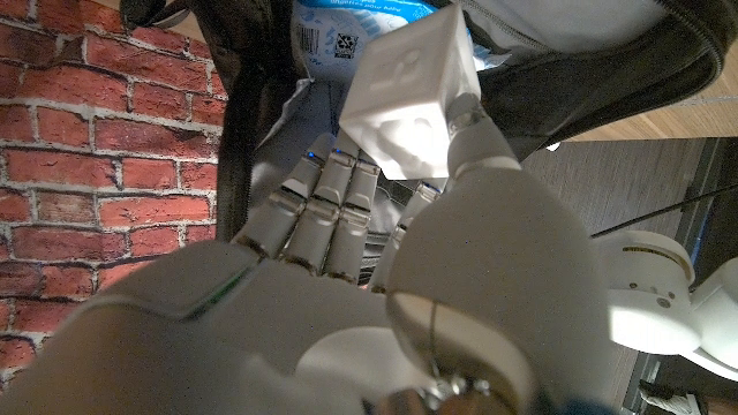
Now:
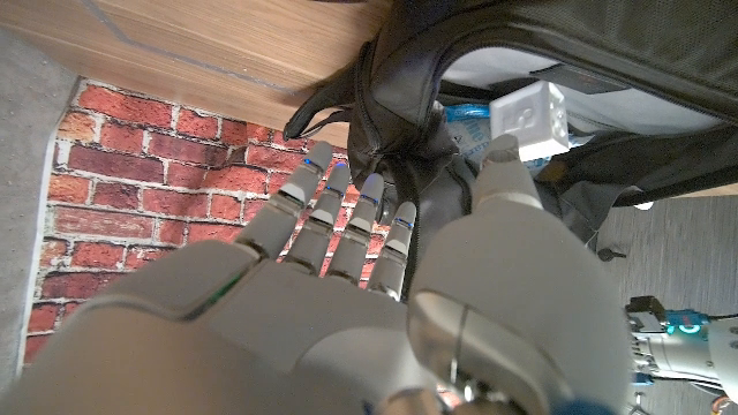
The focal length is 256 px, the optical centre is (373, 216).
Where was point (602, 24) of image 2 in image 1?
out of view
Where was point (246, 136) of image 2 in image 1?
[81, 20]
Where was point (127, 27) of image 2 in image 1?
out of view
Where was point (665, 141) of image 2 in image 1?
[582, 63]
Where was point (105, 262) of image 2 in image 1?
out of view
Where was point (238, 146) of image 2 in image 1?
[73, 36]
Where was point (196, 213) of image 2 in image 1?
[15, 135]
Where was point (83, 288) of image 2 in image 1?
out of view
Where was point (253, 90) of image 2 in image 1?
out of view
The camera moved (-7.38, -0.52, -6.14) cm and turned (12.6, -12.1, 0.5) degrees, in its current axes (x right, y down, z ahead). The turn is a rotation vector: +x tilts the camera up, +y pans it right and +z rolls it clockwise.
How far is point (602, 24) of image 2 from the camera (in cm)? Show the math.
In image 1: out of view, so can't triangulate
Depth: about 13.7 cm
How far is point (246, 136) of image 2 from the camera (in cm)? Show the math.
In image 1: (81, 20)
Lens distortion: small, but non-square pixels can throw off triangulation
Depth: about 69.5 cm
